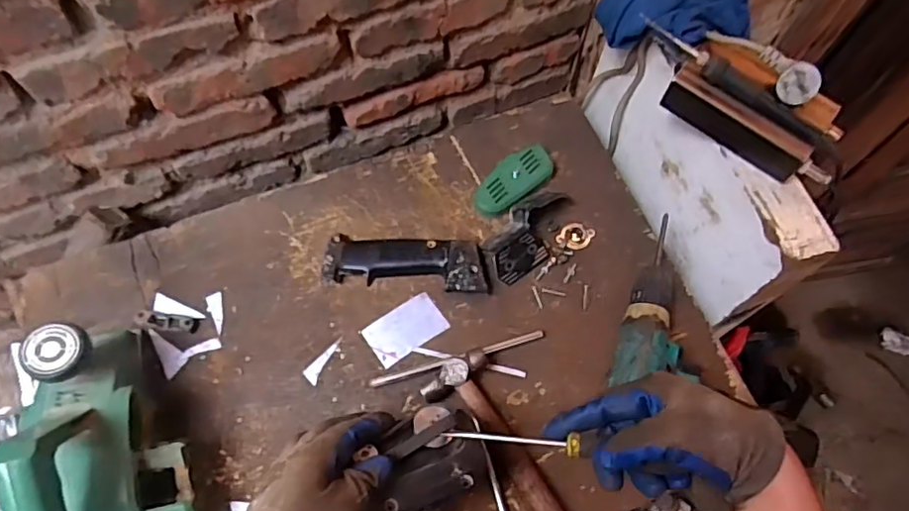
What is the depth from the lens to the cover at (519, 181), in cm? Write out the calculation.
Edges: (474, 206), (549, 153)
True size across the view ≈ 10.6 cm
Apparent size = √((549 − 474)² + (206 − 153)²) = 92 px
Focal length ≈ 580 px
Depth = focal length × true size ÷ apparent size = 580 × 10.6 ÷ 92 = 66.8 cm
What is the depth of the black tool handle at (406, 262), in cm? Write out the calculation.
Edges: (323, 260), (486, 268)
True size across the view ≈ 17.8 cm
Apparent size = √((486 − 323)² + (268 − 260)²) = 163 px
Depth = focal length × true size ÷ apparent size = 580 × 17.8 ÷ 163 = 63.3 cm
